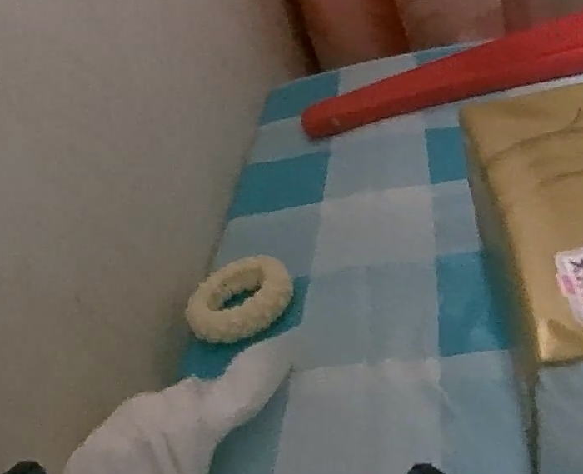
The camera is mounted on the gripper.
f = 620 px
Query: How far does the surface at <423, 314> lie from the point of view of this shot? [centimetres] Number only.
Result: 23.4
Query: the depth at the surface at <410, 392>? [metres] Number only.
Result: 0.206
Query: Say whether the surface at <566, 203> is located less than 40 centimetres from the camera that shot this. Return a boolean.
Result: True
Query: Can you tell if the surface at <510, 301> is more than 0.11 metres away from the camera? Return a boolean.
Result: True
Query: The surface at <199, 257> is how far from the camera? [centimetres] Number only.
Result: 30.0
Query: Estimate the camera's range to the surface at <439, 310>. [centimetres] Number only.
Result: 23.3
